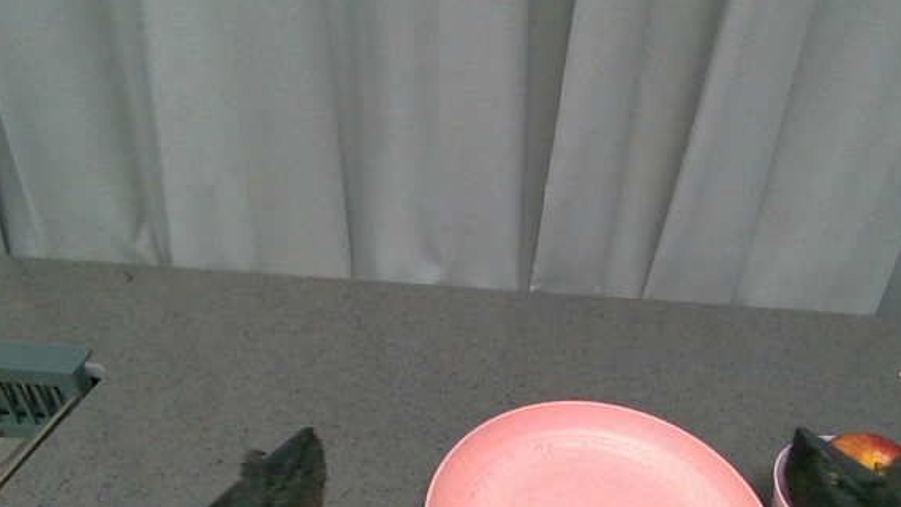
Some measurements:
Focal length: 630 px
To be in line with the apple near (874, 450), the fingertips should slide 9.4 inches right.
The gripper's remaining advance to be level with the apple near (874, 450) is 9.1 inches.
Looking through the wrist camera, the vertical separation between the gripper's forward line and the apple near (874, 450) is 7.9 inches down.
